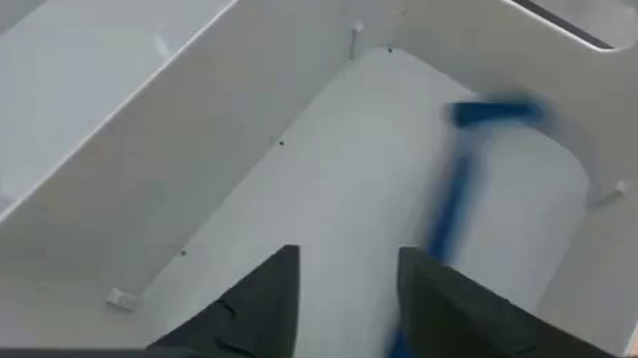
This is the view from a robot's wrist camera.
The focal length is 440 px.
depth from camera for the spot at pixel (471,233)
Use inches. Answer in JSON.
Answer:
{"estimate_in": 6.8}
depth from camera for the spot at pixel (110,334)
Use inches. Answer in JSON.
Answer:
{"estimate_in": 5.7}
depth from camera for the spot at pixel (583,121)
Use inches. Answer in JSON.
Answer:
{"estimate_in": 6.7}
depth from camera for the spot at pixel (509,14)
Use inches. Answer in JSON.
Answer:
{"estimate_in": 6.4}
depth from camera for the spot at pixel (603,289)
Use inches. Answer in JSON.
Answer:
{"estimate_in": 5.2}
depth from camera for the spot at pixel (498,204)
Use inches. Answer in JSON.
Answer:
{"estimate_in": 7.0}
